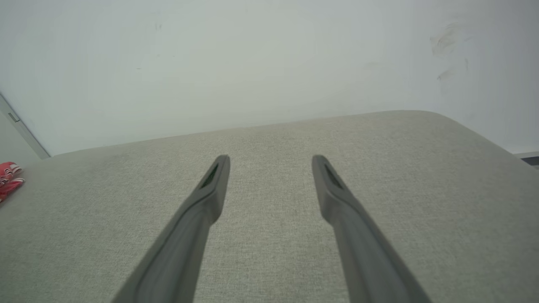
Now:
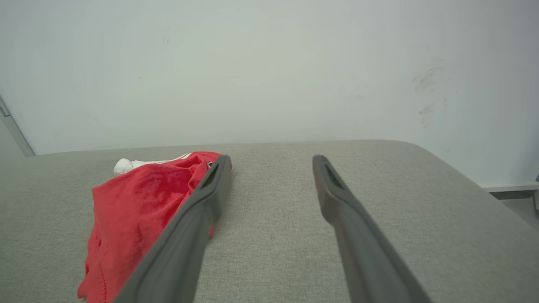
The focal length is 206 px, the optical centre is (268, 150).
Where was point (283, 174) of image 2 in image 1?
[291, 155]
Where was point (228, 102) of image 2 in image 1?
[230, 85]
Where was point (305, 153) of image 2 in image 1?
[314, 131]
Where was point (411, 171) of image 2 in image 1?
[433, 141]
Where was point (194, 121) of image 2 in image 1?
[197, 108]
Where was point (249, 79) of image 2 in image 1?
[249, 58]
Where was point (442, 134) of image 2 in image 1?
[464, 100]
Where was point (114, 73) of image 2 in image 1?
[111, 66]
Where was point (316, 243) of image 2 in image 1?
[330, 227]
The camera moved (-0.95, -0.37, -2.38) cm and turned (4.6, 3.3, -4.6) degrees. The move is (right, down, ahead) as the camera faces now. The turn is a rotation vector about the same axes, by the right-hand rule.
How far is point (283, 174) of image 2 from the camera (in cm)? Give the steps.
Match in image 1: (291, 155)
Lens distortion: small
Corrected for the turn = (291, 155) rotated by (-4.6, -3.3, 4.6) degrees = (278, 173)
Disparity in x = 278 - 283 = -5 px, too small to triangulate
Depth ≈ 36.3 cm
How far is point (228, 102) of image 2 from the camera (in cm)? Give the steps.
Match in image 1: (230, 85)
Lens distortion: small
Corrected for the turn = (230, 85) rotated by (-4.6, -3.3, 4.6) degrees = (223, 99)
Disparity in x = 223 - 228 = -5 px, too small to triangulate
Depth ≈ 62.9 cm
